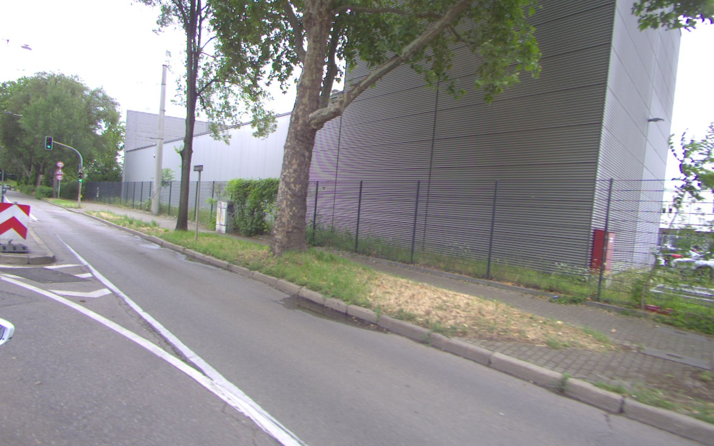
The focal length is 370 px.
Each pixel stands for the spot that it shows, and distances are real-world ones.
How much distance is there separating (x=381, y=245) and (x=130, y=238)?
10396 mm

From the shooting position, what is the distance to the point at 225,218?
1896cm

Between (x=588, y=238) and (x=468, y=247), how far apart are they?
3.54 metres

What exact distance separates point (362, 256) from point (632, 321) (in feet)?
25.1

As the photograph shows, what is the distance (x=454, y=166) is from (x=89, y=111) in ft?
166

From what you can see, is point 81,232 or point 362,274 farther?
point 81,232

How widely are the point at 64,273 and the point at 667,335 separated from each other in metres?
10.9

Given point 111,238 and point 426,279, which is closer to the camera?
point 426,279

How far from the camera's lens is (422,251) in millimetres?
13094

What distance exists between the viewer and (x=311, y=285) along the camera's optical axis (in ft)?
24.7

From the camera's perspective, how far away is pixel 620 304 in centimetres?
764

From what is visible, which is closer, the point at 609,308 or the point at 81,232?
the point at 609,308

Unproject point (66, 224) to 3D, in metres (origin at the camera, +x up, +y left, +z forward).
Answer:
(0.41, 14.34, 17.99)

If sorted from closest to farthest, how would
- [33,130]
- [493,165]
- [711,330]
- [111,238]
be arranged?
1. [711,330]
2. [493,165]
3. [111,238]
4. [33,130]

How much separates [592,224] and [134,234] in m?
17.8

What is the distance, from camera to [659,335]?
6.21 meters

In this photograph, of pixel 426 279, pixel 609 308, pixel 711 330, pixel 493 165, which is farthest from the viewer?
pixel 493 165

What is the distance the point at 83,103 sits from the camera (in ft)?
160

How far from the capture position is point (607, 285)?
9.30 m

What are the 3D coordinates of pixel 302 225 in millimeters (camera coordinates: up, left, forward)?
(177, 1431, 9413)

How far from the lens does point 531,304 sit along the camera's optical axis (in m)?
7.68

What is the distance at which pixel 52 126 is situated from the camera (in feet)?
136

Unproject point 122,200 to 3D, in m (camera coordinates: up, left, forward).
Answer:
(3.24, 24.14, 37.44)
